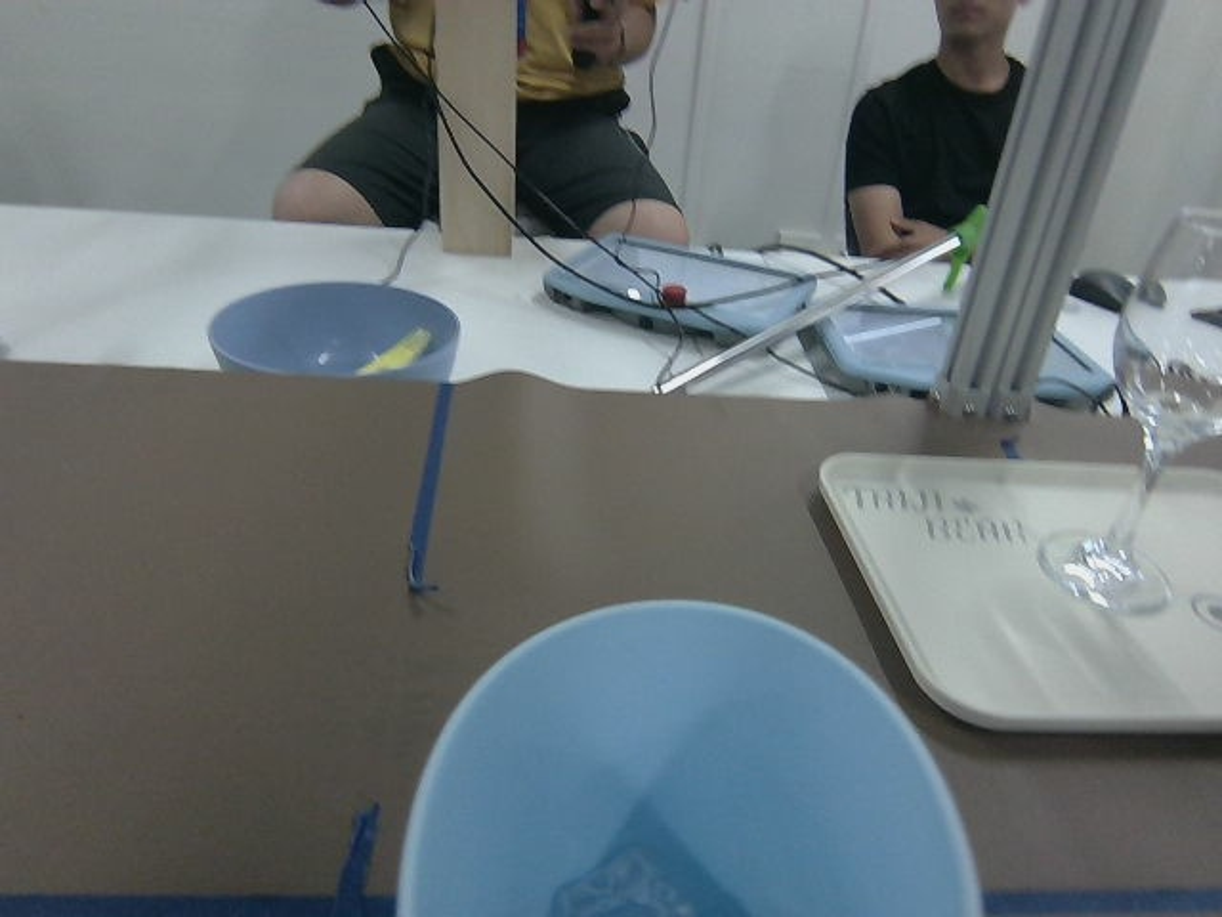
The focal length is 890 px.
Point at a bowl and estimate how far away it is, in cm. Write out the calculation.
Position in the image: (308, 329)
Edges: (211, 324), (459, 335)
Size in the image = √((459 - 211)² + (335 - 324)²) = 248 px
Real size ≈ 19.5 cm
Depth = focal length × real size / size in the image = 890 × 19.5 / 248 = 70.0 cm
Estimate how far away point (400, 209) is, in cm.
134.9
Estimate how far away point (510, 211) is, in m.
1.158
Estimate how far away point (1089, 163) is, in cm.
56.7
